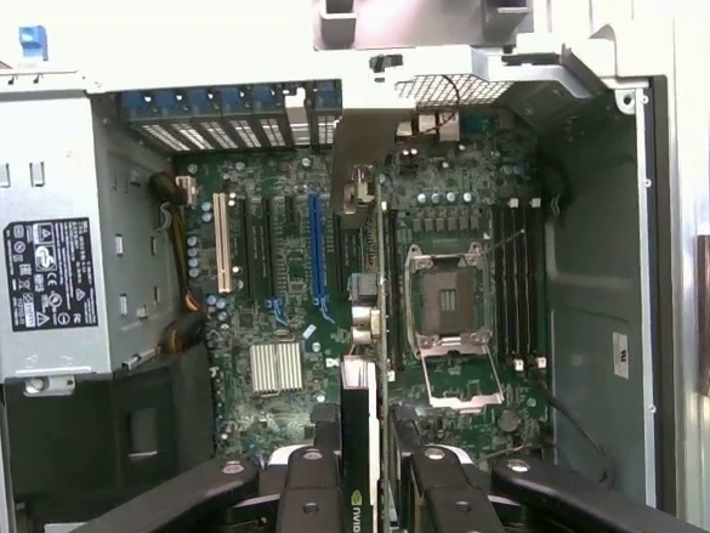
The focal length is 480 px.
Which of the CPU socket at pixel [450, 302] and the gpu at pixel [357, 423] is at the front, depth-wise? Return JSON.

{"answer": "gpu"}

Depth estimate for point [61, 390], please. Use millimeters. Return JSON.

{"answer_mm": 276}

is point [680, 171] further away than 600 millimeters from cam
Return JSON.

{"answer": false}

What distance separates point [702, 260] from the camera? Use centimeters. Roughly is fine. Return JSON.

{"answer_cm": 47}

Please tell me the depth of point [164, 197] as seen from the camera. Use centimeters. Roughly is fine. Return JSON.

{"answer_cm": 36}

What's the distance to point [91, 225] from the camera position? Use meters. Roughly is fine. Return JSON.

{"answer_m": 0.28}

